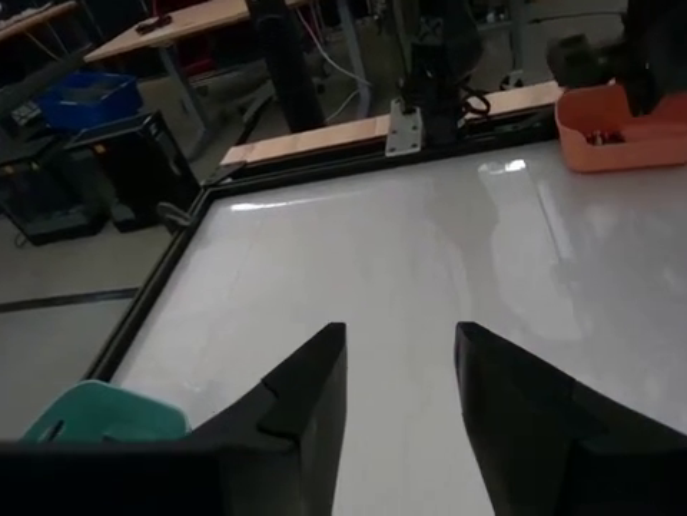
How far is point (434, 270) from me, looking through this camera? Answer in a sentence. The camera sees point (434, 270) at a depth of 48.1 cm.
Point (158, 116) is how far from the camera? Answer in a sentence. The camera is separated from point (158, 116) by 240.2 cm.
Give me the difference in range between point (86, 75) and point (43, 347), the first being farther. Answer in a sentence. Relative to point (43, 347), point (86, 75) is further back by 131.2 cm.
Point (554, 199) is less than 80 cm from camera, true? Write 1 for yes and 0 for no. 1
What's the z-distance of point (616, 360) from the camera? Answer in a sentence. From where the picture was taken, point (616, 360) is about 34.9 cm away.
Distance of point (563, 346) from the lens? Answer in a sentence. Seen from the camera, point (563, 346) lies at a depth of 37.2 cm.
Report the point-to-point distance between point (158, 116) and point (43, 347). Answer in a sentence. Going straight from point (158, 116) to point (43, 347) covers 122.5 cm.
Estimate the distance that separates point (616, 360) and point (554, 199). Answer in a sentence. From point (616, 360) to point (554, 199) it is 21.7 cm.
